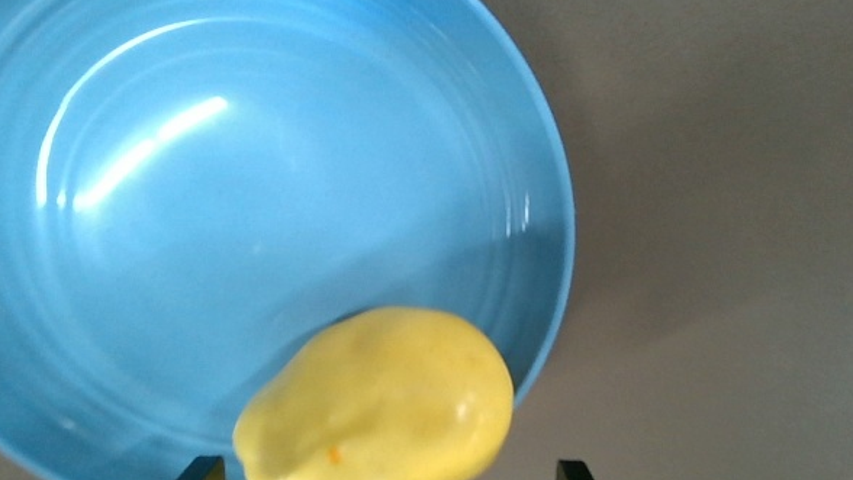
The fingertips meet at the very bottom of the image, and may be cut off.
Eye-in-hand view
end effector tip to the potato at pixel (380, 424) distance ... 1.6 cm
